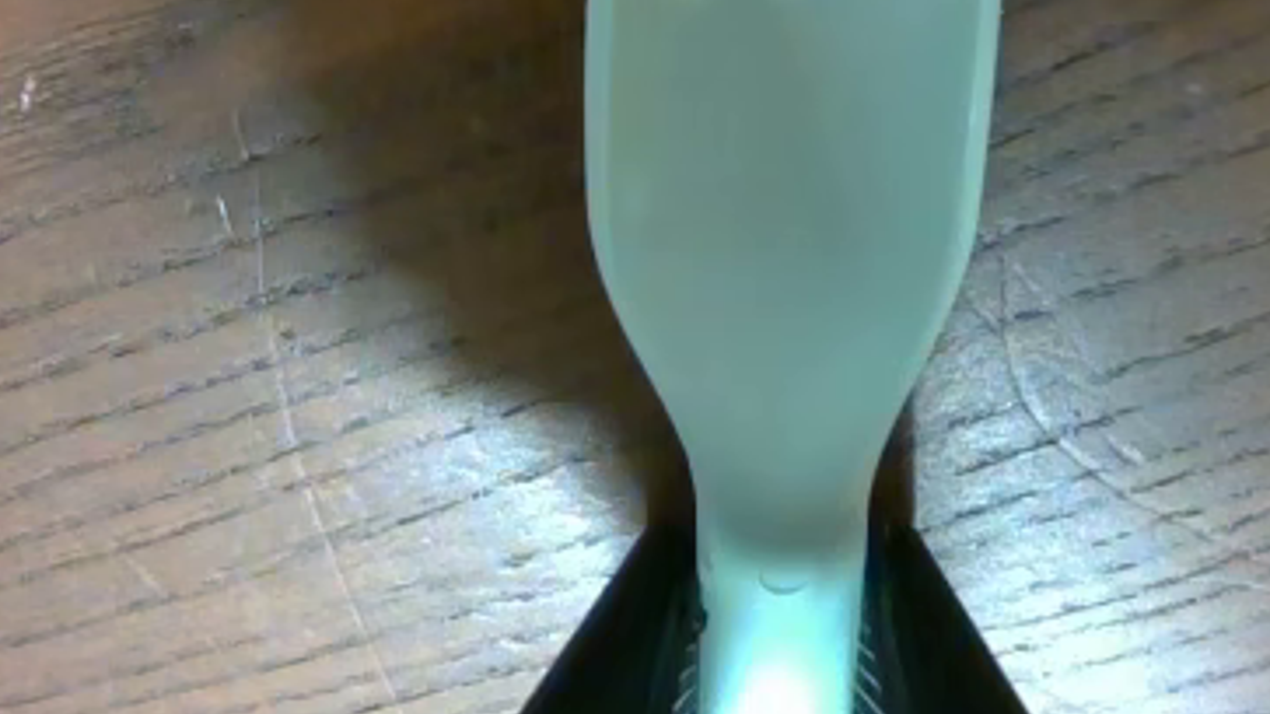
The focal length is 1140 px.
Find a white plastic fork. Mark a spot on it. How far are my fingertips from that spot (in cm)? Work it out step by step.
Where the fingertips would meet: at (767, 615), depth ≈ 9.5 cm
White plastic fork: at (785, 85), depth ≈ 7.5 cm
Forward = object depth - fingertip depth = 7.5 - 9.5 = -2.0 cm
Right of the fingertips ≈ 0.1 cm
Down from the fingertips ≈ -4.2 cm
Total distance = √(forward² + right² + down²) = √((-2.0)² + 0.1² + (-4.2)²) = 4.7 cm
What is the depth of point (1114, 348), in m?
0.09
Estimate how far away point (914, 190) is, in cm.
7.8
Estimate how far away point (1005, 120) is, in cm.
7.8
